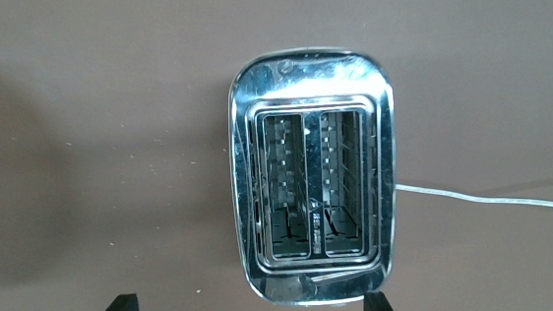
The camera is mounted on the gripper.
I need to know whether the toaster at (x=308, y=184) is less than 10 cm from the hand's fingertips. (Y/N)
N
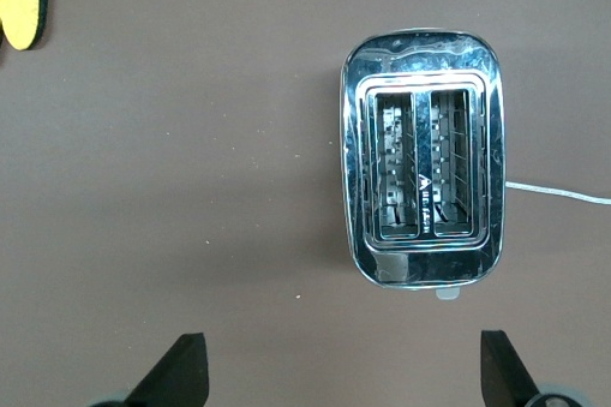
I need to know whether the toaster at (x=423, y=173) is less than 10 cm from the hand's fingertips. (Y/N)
N
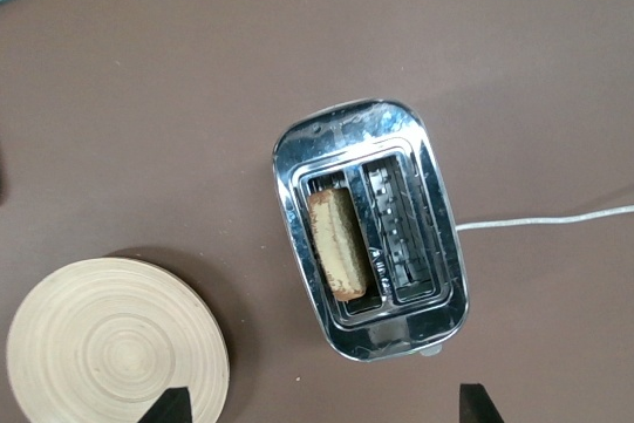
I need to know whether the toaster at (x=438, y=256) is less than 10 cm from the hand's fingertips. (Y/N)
N
